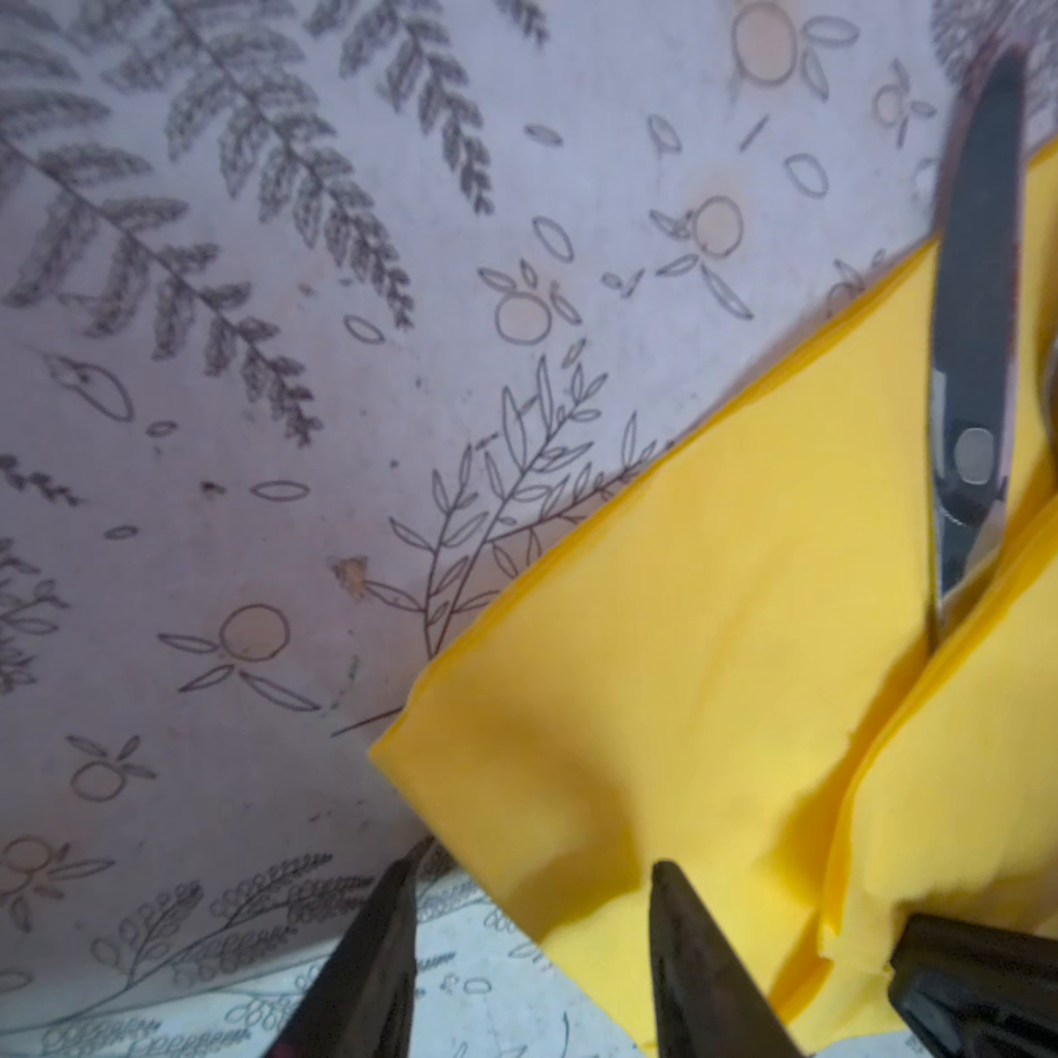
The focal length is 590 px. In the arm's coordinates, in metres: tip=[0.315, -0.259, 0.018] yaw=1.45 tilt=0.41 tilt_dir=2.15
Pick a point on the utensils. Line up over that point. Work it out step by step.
Utensils: pixel (973, 365)
Where the gripper would land: (532, 898)
Offset right in the picture: about 0.084 m
Offset up in the picture: about 0.078 m
Picture right, in the arm's axes = (cos(yaw), sin(yaw)) = (cos(1.45), sin(1.45)) = (0.121, 0.993)
Picture up, in the arm's axes = (-sin(yaw), cos(yaw)) = (-0.993, 0.121)
Move = offset right * picture right + offset up * picture up = 0.084 * (0.121, 0.993) + 0.078 * (-0.993, 0.121) = (-0.067, 0.093) m
Target = tip + move = (0.315, -0.259) + (-0.067, 0.093) = (0.248, -0.166) m
Distance to move = sqrt((-0.067)^2 + 0.093^2) = 0.115 m
Lined up before the move (within 0.02 m)? 0.115 >= 0.02, so no
